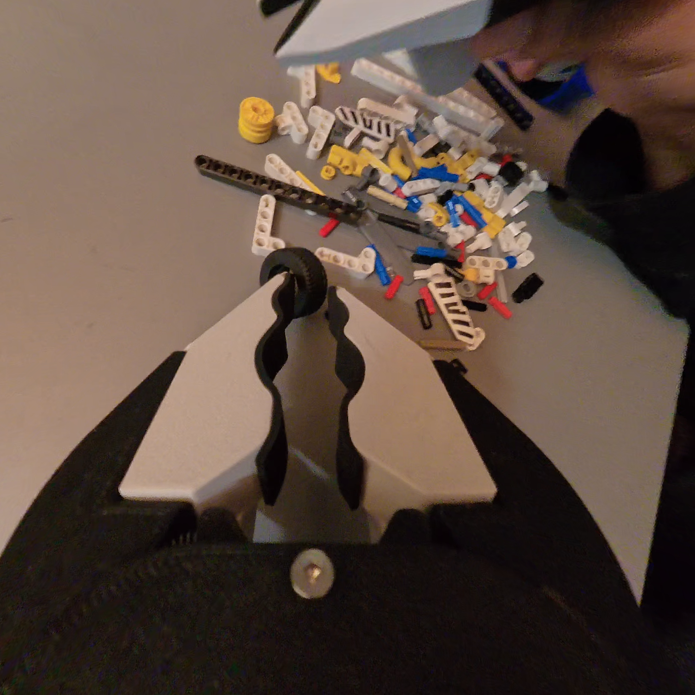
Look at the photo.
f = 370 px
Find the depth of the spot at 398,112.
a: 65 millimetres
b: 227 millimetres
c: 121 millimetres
b
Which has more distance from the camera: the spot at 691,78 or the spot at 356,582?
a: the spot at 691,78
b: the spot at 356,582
a
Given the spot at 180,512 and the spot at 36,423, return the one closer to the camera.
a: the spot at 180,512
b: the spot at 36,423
a
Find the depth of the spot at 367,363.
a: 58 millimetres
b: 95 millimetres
b
